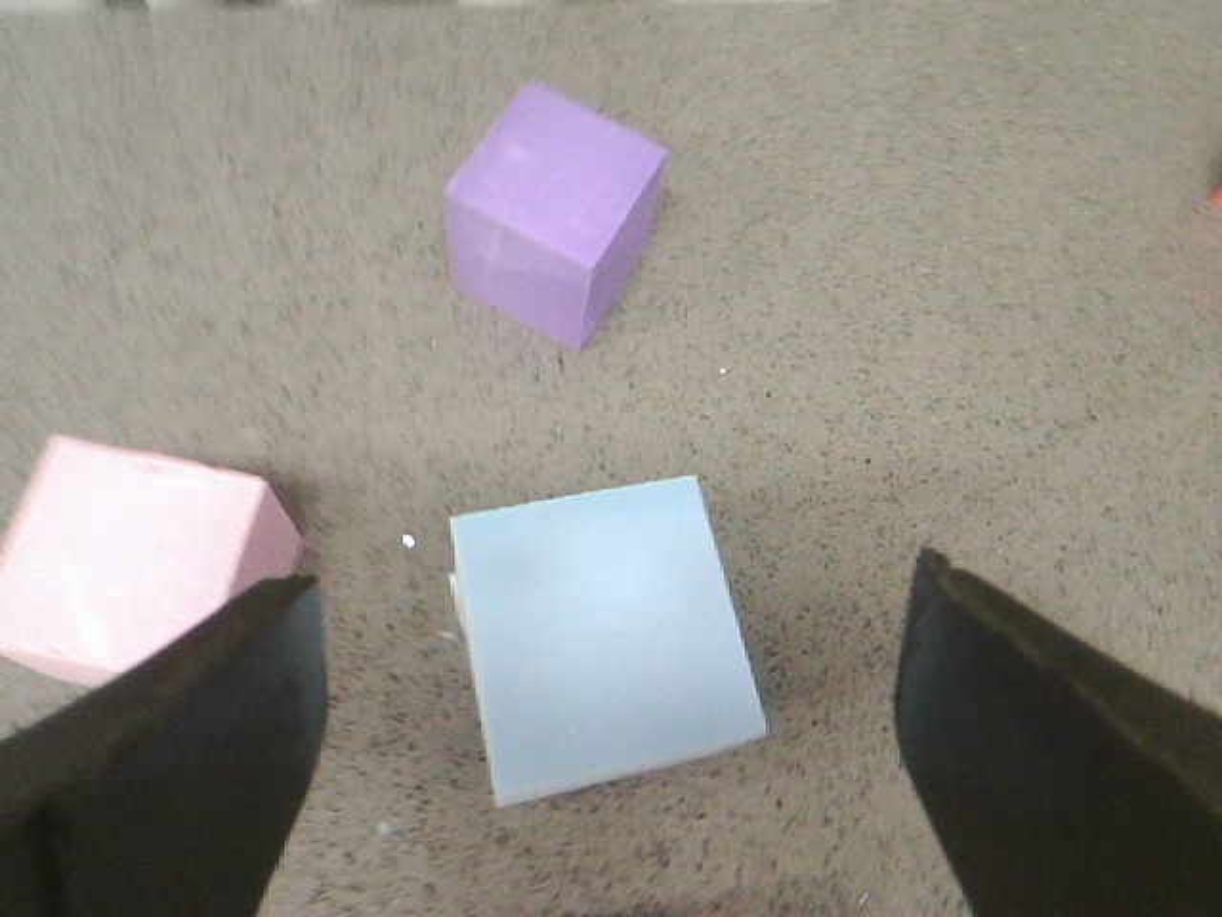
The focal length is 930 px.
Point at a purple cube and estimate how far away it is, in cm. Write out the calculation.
Pixel: (554, 199)
Edges: (499, 307), (599, 114)
Size in pixels = √((599 - 499)² + (307 - 114)²) = 217 px
True size ≈ 8.1 cm
Depth = focal length × true size / size in pixels = 930 × 8.1 / 217 = 34.7 cm
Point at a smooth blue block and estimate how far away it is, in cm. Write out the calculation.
Pixel: (608, 658)
Edges: (564, 498), (633, 772)
Size in pixels = √((633 - 564)² + (772 - 498)²) = 283 px
True size ≈ 6.0 cm
Depth = focal length × true size / size in pixels = 930 × 6.0 / 283 = 19.7 cm
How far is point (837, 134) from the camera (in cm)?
43.3
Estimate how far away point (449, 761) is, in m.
0.302
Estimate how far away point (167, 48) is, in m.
0.411
